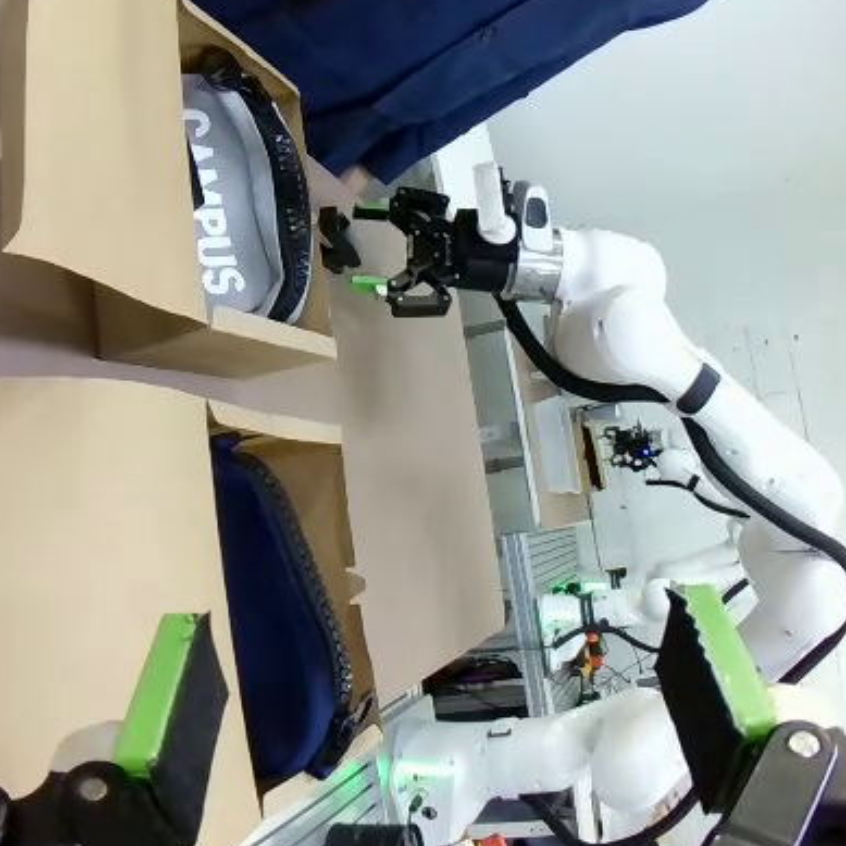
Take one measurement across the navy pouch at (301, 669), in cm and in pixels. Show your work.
Real span ~ 19.7 cm
Edge pixels: (270, 471), (319, 778)
Span in pixels = sqrt((319 - 270)**2 + (778 - 471)**2) = 311 px
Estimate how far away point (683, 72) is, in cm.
255.0
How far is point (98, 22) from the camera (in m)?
0.35
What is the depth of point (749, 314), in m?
3.31
